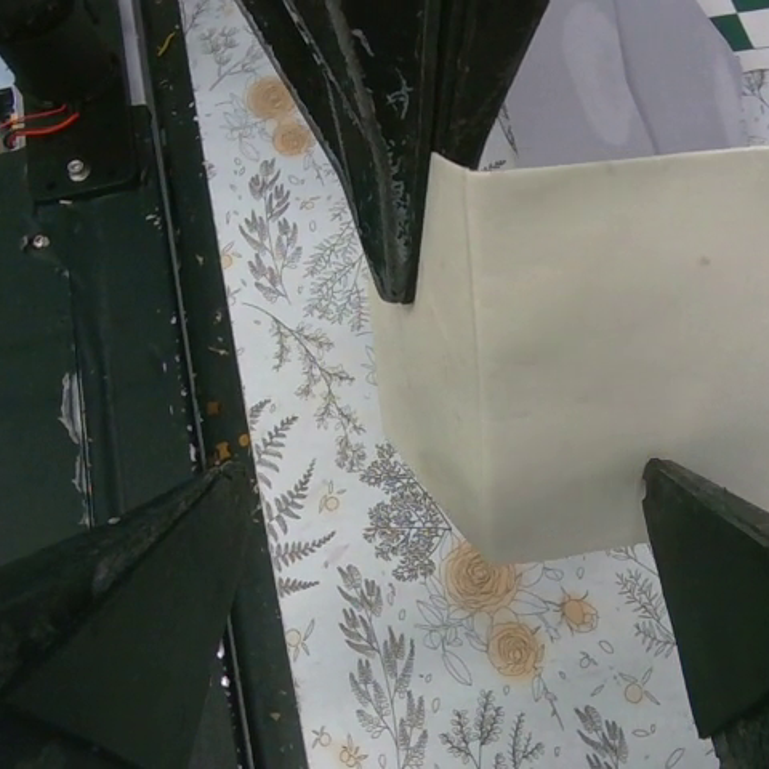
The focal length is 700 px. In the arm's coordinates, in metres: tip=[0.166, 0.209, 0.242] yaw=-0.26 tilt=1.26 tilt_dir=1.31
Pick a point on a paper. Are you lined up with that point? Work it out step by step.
Paper: pixel (599, 345)
Spot straight below the gripper: (445, 486)
Offset right in the image ≈ 0.029 m
Offset up in the image ≈ 0.017 m
Image right, in the arm's axes = (cos(yaw), sin(yaw)) = (cos(-0.26), sin(-0.26)) = (0.966, -0.257)
Image up, in the arm's axes = (-sin(yaw), cos(yaw)) = (0.257, 0.966)
Move = offset right × image right + offset up × image up = 0.029 × (0.966, -0.257) + 0.017 × (0.257, 0.966) = (0.032, 0.009) m
Target = tip + move = (0.166, 0.209) + (0.032, 0.009) = (0.198, 0.218) m
Distance to move = √(0.032² + 0.009²) = 0.033 m
Lined up (within 0.02 m)? 0.033 ≥ 0.02, so no
